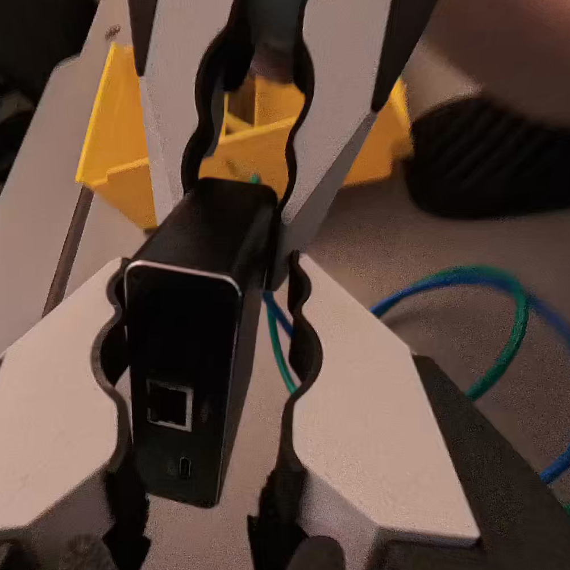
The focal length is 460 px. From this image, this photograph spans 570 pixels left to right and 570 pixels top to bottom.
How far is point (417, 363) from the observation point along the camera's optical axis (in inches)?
3.75

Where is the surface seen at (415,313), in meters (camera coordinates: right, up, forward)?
(0.096, -0.024, 0.374)

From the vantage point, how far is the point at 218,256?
10.6 centimetres

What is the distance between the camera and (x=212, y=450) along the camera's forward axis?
0.12 meters

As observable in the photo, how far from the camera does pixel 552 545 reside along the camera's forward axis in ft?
0.21

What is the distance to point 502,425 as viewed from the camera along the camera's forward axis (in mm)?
321

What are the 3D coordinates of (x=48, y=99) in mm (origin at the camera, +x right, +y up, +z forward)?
(-390, 302, 708)

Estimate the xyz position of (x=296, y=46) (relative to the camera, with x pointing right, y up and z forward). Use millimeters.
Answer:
(2, 76, 152)

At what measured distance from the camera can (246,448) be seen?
0.35 m

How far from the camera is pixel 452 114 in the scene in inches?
17.26

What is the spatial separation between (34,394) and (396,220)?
37.8cm

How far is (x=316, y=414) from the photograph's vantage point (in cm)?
8.1

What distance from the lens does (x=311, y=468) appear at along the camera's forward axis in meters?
0.07
